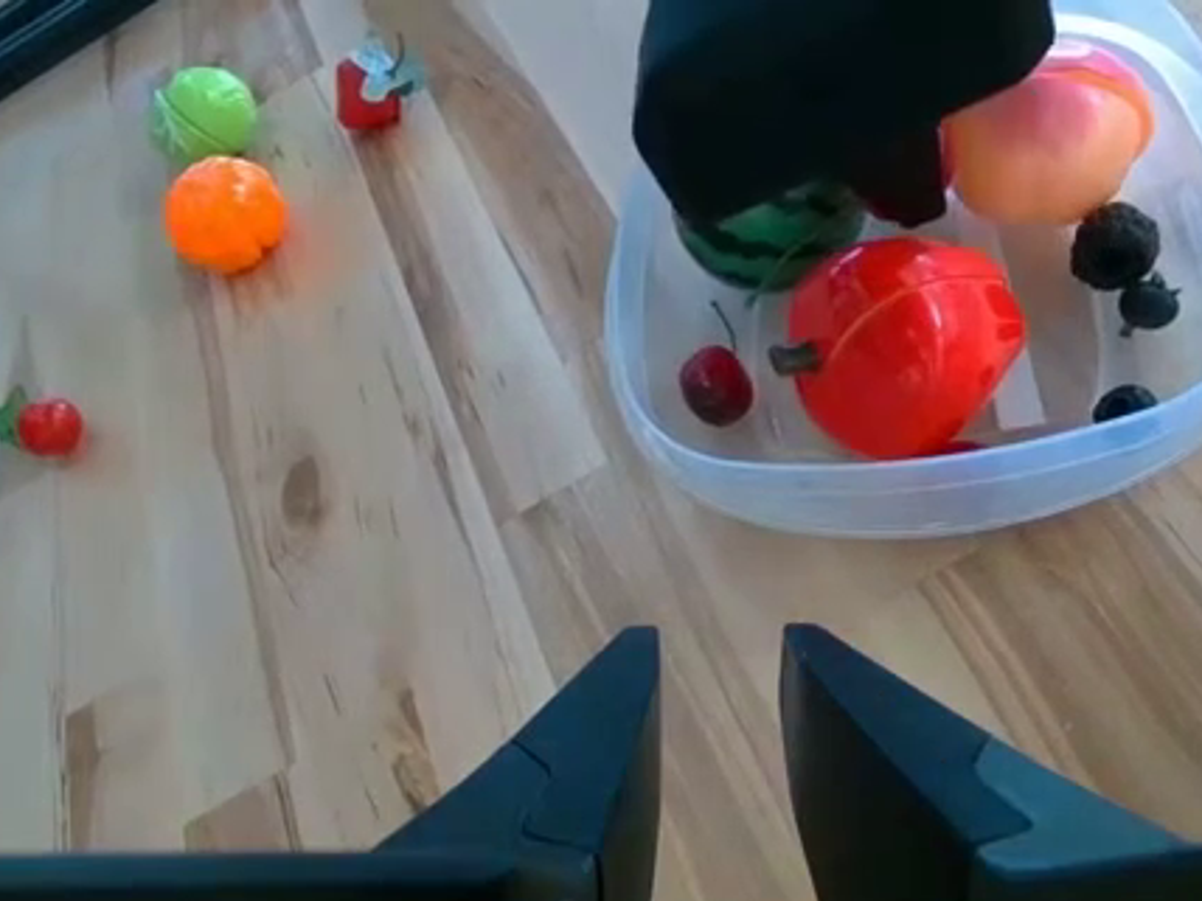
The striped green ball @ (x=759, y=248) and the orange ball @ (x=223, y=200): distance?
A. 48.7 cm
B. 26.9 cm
B. 26.9 cm
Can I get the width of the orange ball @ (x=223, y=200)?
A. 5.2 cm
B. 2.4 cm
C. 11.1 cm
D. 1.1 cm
A. 5.2 cm
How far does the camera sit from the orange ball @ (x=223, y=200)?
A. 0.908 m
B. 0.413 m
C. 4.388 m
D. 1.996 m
B. 0.413 m
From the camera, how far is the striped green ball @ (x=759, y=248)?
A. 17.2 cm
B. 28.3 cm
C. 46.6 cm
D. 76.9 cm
B. 28.3 cm
